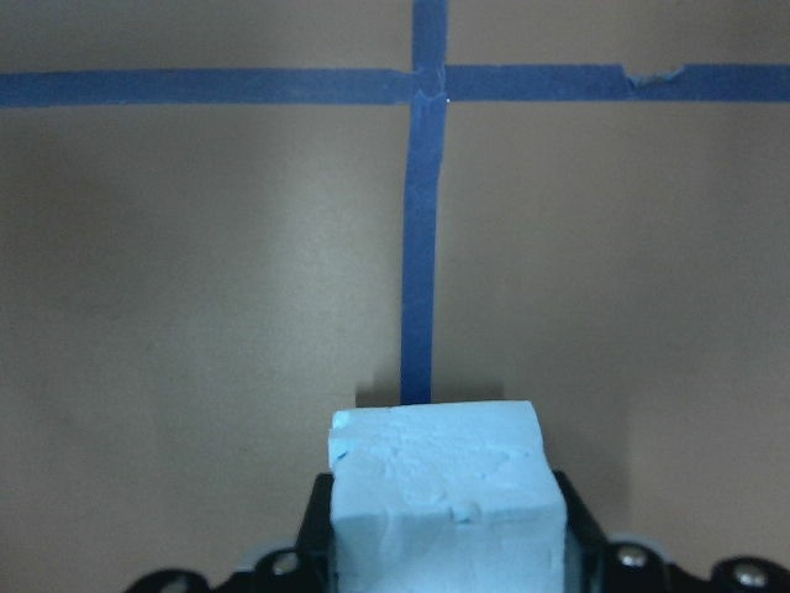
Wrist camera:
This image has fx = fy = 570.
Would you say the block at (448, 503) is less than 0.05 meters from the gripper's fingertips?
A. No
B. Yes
B.

